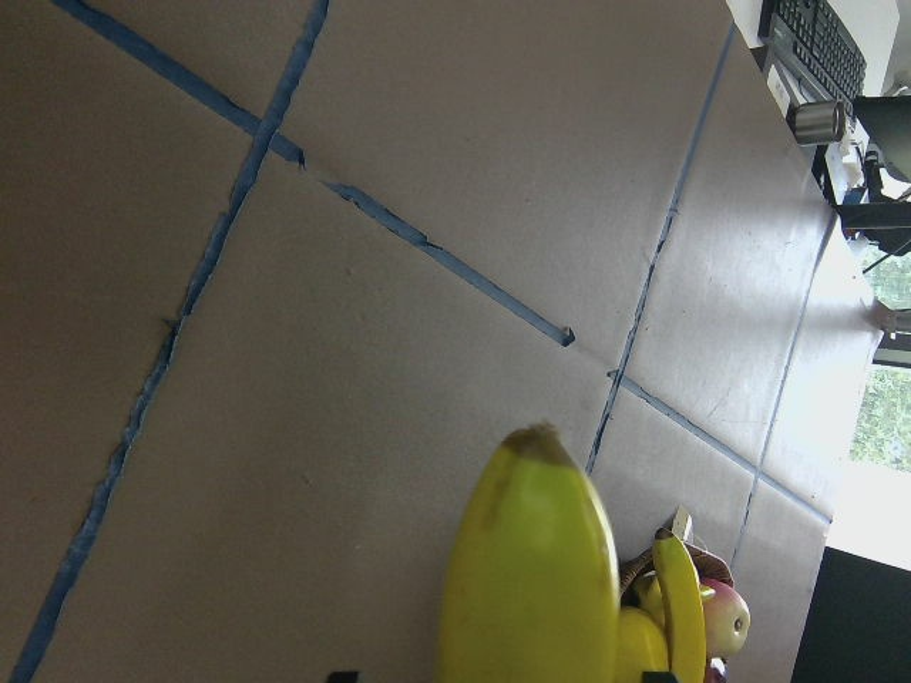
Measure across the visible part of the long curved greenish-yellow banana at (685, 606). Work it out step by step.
Actual size ≈ 3.1 cm
Endpoints: (665, 609), (701, 604)
Size in the image = √((701 − 665)² + (609 − 604)²) = 36 px
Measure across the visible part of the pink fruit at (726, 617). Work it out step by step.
Actual size ≈ 7.0 cm
Endpoints: (725, 584), (728, 655)
Size in the image = √((728 − 725)² + (655 − 584)²) = 71 px
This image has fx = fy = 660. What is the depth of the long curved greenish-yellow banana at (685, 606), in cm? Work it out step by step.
Depth = focal length × actual size / size in the image = 660 × 3.1 / 36 = 56.8 cm
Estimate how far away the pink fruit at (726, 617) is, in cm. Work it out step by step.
Depth = focal length × actual size / size in the image = 660 × 7.0 / 71 = 65.1 cm
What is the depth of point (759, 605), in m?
0.957
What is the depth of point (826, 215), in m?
0.952
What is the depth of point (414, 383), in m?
0.441
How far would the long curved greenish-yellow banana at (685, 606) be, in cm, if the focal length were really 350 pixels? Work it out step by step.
Depth = focal length × actual size / size in the image = 350 × 3.1 / 36 = 30.1 cm
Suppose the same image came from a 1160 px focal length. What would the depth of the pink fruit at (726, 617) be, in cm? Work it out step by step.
Depth = focal length × actual size / size in the image = 1160 × 7.0 / 71 = 114.4 cm
